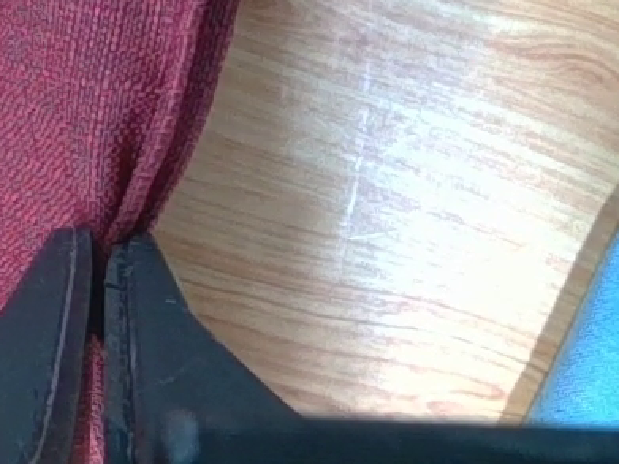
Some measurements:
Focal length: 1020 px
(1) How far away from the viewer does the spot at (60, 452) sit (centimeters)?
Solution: 7 centimeters
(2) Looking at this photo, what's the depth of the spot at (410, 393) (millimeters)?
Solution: 231 millimeters
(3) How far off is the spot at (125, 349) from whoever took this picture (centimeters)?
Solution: 10 centimeters
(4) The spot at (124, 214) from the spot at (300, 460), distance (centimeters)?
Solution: 12 centimeters
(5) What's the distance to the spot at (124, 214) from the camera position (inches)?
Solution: 6 inches
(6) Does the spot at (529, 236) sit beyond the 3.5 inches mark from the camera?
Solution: yes
